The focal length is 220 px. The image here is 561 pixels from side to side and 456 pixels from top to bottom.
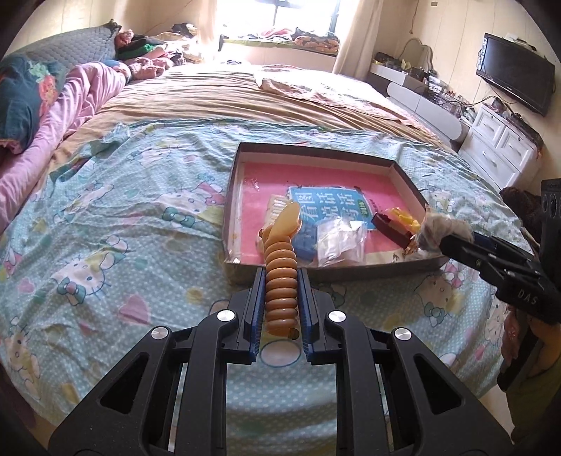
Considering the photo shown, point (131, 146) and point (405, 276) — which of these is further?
point (131, 146)

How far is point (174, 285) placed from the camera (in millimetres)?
192

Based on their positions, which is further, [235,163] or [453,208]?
[453,208]

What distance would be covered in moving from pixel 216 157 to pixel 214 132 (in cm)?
11.9

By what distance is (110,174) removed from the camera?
0.979 feet

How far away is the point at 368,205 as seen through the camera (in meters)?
0.315

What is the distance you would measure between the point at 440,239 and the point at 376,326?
110 mm

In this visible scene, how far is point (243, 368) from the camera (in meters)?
0.148

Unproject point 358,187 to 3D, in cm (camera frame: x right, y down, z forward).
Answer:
(13.5, -6.1, 35.0)

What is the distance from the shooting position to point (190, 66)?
4.008ft

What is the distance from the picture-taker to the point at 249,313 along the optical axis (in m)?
0.083

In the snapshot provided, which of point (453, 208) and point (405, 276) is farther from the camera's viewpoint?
point (453, 208)

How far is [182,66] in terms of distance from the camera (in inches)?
48.95

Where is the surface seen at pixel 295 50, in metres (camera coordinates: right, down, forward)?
(0.188, -2.160, 2.052)

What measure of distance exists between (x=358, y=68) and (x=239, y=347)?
3.057m

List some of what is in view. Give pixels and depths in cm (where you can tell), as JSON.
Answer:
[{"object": "Hello Kitty bedsheet", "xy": [122, 225], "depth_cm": 22.9}, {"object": "shallow box", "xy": [242, 151], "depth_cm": 33.9}, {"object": "dark watch strap", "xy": [389, 225]}, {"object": "blue card", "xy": [333, 207], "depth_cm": 29.9}, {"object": "orange coiled bracelet", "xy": [281, 281]}, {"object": "TV", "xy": [515, 81]}]

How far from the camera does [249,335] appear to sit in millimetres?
74

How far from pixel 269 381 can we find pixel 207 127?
496mm
